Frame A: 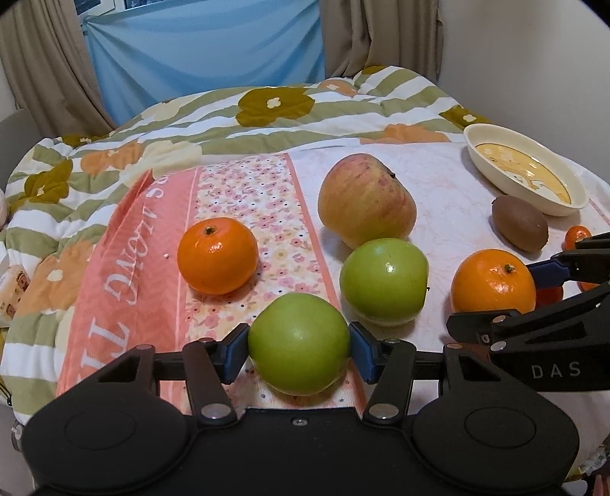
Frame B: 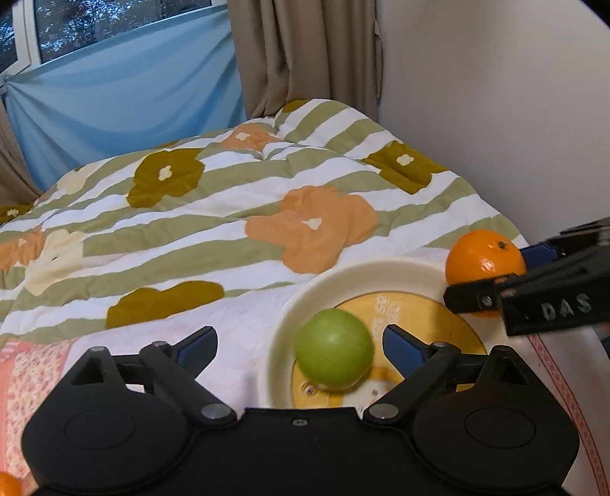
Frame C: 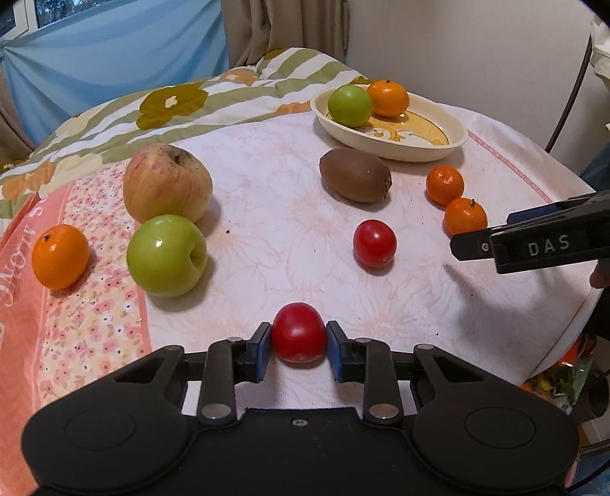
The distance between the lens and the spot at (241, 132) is 323 millimeters.
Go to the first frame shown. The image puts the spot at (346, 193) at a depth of 176 millimeters.
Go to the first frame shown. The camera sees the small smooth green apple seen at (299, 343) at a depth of 121 millimeters.
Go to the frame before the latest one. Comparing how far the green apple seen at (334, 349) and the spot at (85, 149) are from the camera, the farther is the spot at (85, 149).
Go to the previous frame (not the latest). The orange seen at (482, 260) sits 146 millimeters from the camera.
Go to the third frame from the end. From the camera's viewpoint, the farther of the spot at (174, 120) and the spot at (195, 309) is the spot at (174, 120).
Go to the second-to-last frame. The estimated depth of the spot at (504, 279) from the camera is 120 millimeters.
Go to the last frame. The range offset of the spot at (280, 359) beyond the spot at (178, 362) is 71 millimeters.
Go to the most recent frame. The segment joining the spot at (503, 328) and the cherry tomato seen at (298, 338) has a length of 150 millimeters.
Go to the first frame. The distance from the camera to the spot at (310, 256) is 221 millimeters.
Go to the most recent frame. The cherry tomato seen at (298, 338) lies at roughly 138 millimeters from the camera.
